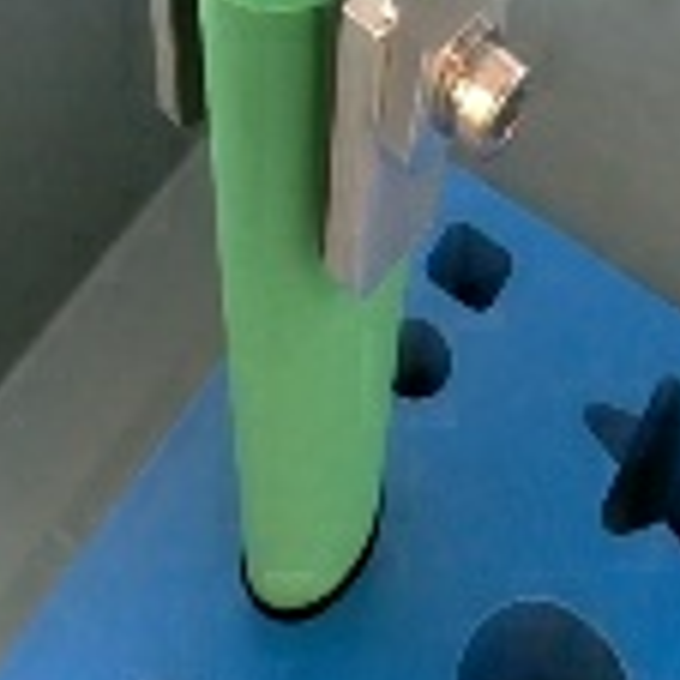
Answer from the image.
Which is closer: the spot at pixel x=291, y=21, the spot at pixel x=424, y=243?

spot at pixel x=291, y=21

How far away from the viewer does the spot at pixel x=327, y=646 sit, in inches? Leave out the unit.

9.2

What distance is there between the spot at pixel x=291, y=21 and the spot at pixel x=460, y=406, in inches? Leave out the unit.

6.5

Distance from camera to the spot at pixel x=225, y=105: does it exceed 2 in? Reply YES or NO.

YES

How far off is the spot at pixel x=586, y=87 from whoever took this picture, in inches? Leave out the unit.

14.0

